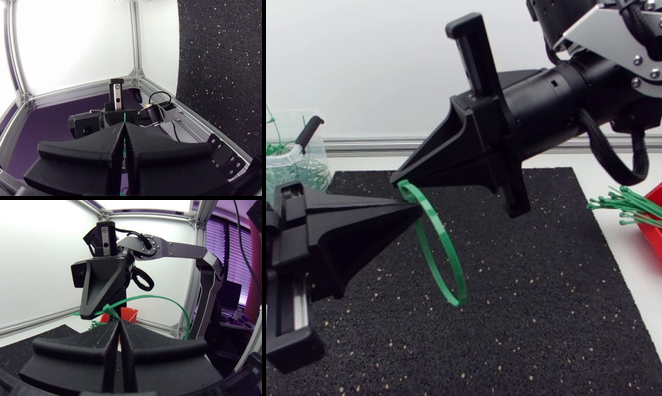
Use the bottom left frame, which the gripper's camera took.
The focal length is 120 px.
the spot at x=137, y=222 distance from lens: 764 millimeters
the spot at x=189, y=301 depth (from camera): 713 millimeters
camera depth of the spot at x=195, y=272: 674 millimeters
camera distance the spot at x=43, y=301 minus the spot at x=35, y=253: 131 millimeters
